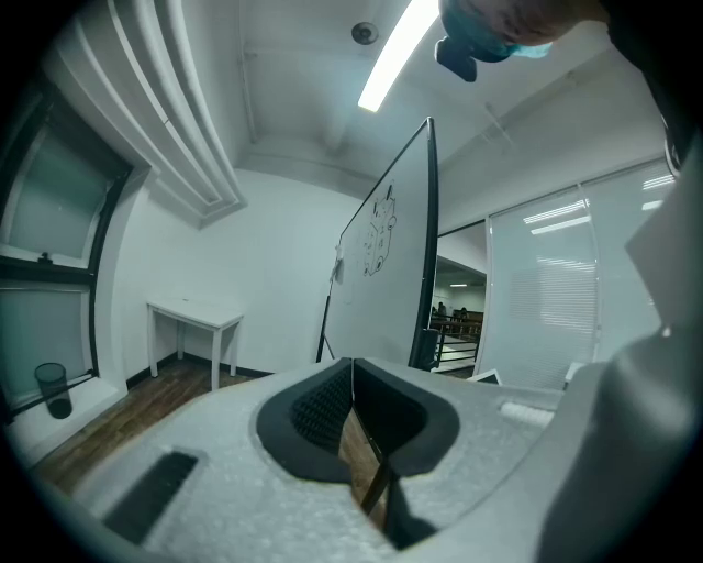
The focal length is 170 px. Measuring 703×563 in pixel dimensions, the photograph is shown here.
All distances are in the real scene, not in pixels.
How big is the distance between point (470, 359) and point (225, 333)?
15.157ft

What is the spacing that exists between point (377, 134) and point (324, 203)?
134.2 centimetres

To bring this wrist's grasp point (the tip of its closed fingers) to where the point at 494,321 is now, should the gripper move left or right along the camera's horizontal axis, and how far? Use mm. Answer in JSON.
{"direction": "right", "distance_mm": 1511}

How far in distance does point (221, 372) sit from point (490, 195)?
405.9 centimetres

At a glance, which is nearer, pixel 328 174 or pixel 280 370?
pixel 280 370

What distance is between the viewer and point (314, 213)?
79.39 inches

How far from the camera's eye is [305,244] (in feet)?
6.423

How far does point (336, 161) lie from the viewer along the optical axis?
2.254 m

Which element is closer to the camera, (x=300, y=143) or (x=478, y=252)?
(x=300, y=143)

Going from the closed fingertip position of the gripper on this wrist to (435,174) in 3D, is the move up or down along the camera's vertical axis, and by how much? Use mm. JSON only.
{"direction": "up", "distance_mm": 286}

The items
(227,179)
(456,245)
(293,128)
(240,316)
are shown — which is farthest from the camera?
(456,245)

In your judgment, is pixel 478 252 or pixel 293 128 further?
pixel 478 252

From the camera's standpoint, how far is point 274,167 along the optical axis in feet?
6.476

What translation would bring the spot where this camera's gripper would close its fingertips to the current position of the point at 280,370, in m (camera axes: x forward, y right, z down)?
(1.676, -0.880, 1.065)

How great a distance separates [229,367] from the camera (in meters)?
1.598

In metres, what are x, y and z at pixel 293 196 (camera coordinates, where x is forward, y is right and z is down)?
(1.951, -0.751, -1.061)

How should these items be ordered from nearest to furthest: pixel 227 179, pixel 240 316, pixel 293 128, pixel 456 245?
pixel 227 179, pixel 240 316, pixel 293 128, pixel 456 245

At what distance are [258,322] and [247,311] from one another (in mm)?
180

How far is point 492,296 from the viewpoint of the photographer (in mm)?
1504

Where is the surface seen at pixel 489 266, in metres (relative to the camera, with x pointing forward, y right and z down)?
(1.600, 1.586, -0.137)

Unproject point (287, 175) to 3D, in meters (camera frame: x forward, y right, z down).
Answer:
(2.023, -0.908, -1.446)

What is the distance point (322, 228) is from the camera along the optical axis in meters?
2.031

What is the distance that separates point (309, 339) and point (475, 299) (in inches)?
149.82

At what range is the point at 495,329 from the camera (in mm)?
1389

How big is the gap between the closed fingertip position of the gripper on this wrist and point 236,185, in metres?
2.010

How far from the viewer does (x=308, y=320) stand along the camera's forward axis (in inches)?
75.25

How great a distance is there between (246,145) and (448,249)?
3.746 meters
